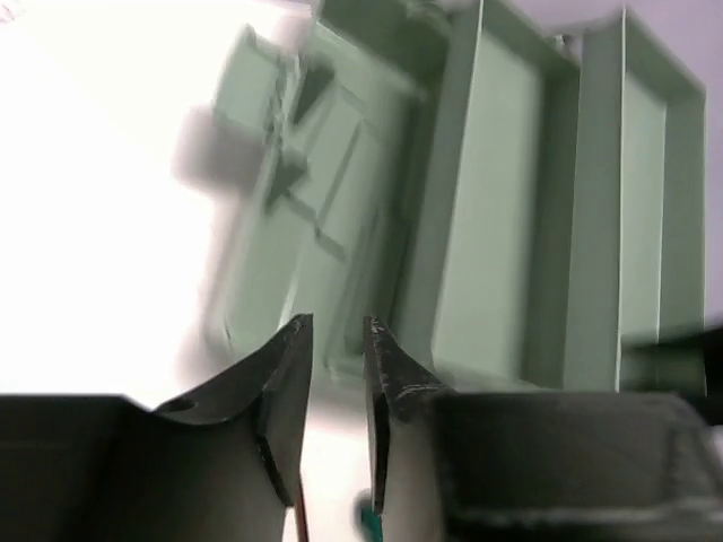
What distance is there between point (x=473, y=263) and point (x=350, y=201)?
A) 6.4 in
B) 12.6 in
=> A
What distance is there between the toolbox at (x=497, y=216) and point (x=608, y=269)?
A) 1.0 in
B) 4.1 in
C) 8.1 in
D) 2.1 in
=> B
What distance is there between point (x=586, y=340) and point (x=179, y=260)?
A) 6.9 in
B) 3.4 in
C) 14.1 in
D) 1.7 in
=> C
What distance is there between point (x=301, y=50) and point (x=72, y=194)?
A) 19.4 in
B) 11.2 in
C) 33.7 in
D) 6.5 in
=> B
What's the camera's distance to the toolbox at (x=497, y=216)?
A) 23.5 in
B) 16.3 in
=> B
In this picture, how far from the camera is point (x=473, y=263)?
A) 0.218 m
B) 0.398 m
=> B
